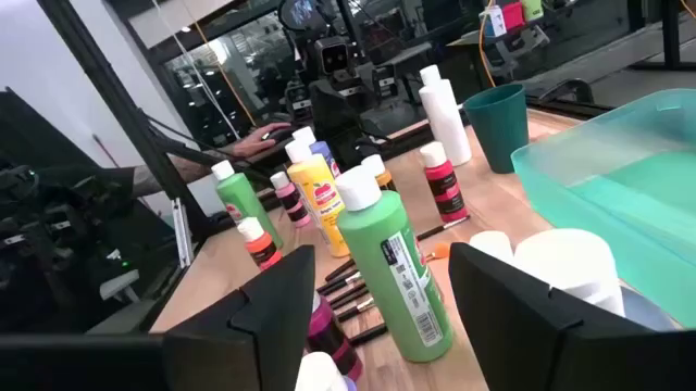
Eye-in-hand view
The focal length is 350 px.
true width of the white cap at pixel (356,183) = 1.0 inches.
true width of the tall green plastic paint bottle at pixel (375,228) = 1.7 inches.
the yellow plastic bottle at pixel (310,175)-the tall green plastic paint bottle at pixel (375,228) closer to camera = The tall green plastic paint bottle.
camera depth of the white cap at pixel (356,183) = 9.0 inches.
